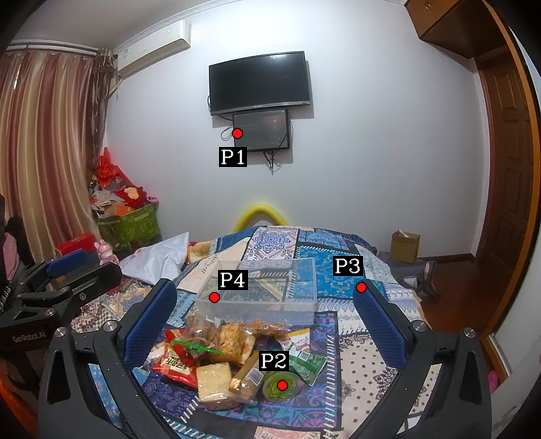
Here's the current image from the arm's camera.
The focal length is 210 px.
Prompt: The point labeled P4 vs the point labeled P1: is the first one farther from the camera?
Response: no

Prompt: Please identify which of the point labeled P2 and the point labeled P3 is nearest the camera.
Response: point labeled P3

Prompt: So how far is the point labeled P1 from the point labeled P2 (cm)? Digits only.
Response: 145.4

